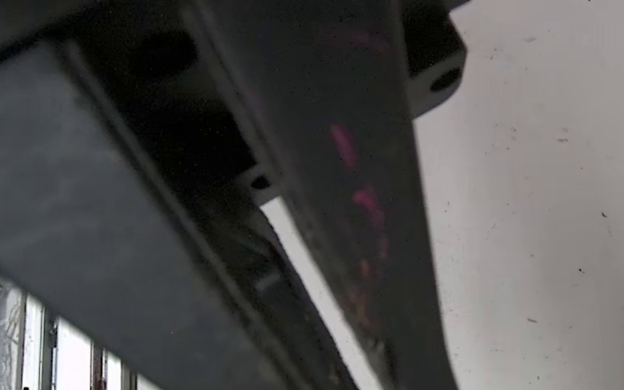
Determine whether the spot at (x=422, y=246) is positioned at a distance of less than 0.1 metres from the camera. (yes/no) yes
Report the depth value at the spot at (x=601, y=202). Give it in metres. 0.426
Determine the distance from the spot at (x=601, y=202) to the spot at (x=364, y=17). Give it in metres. 0.439
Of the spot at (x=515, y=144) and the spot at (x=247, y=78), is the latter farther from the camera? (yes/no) no
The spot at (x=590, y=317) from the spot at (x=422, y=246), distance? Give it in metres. 0.396
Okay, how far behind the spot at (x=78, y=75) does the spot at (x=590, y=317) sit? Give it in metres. 0.327
